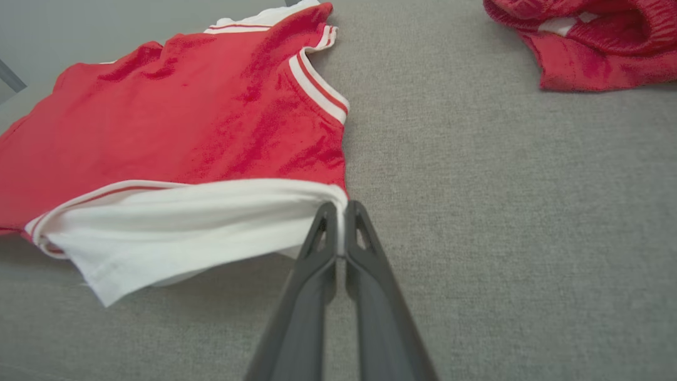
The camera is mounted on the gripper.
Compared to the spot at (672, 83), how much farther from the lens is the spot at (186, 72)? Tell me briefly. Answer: 137 mm.
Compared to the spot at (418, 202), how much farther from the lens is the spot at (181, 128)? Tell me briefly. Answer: 81 mm.
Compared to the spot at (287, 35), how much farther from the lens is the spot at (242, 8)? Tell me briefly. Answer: 458 mm.
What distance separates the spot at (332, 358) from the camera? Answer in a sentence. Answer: It's about 142 mm away.
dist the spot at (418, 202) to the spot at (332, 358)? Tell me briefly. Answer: Straight line: 89 mm.
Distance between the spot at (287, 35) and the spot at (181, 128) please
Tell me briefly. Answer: Looks like 129 mm.
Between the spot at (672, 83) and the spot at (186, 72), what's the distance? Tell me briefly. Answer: 388 mm
